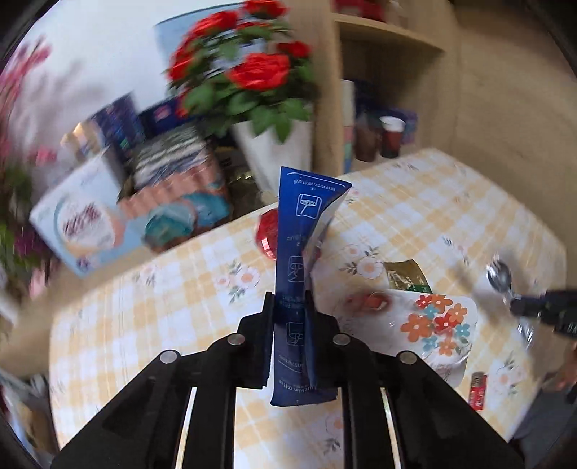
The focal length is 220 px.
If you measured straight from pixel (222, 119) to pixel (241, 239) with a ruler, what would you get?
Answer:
Measured in 3D, the distance from pixel (222, 119) to pixel (241, 239) is 21.5 cm.
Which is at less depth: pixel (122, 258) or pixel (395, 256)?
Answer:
Comparing how far pixel (122, 258) and pixel (395, 256) are from the camera, the nearer is pixel (395, 256).
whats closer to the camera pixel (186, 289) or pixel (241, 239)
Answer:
Of pixel (186, 289) and pixel (241, 239), the lower depth value goes to pixel (186, 289).
